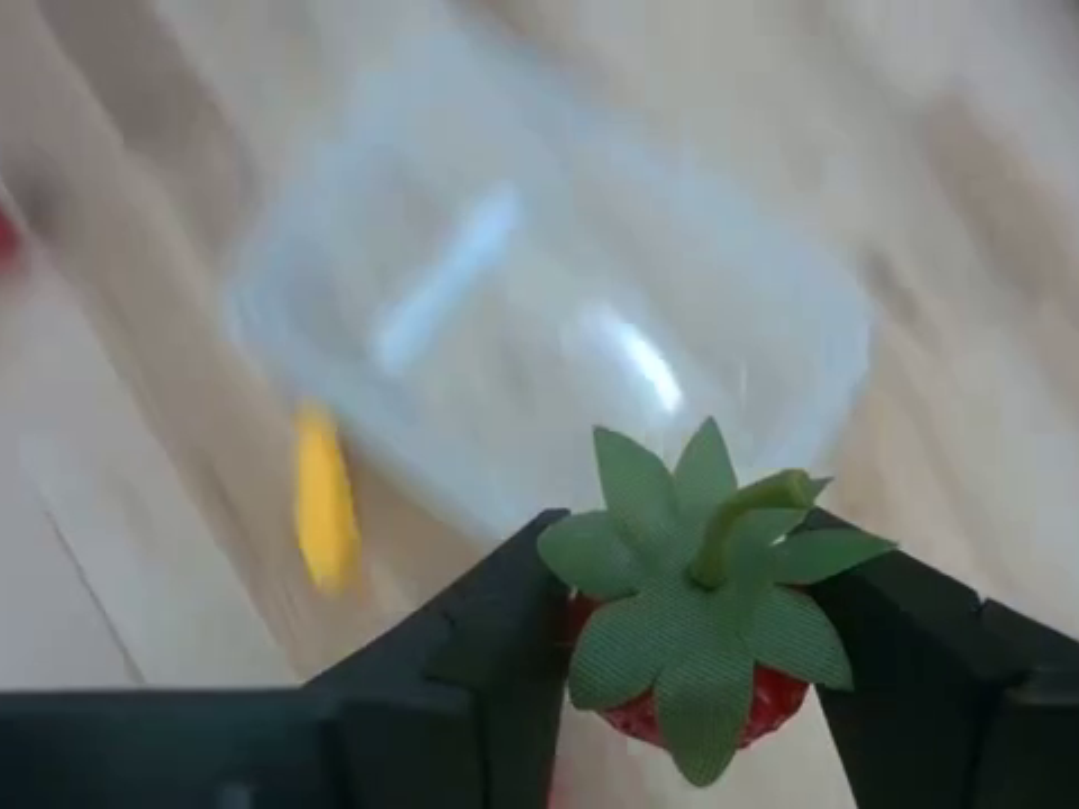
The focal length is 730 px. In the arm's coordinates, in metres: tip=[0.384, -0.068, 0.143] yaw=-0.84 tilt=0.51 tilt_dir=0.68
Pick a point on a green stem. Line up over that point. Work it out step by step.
Green stem: pixel (785, 491)
Spot straight below the gripper: (682, 533)
Gap right in the image ≈ 0.010 m
Gap up in the image ≈ 0.005 m
Image right, in the arm's axes = (cos(yaw), sin(yaw)) = (cos(-0.84), sin(-0.84)) = (0.667, -0.745)
Image up, in the arm's axes = (-sin(yaw), cos(yaw)) = (0.745, 0.667)
Move = gap right × image right + gap up × image up = 0.010 × (0.667, -0.745) + 0.005 × (0.745, 0.667) = (0.010, -0.004) m
Target = tip + move = (0.384, -0.068) + (0.010, -0.004) = (0.394, -0.072) m
Distance to move = √(0.010² + (-0.004)²) = 0.011 m
Lined up before the move (within 0.02 m)? 0.011 < 0.02, so yes
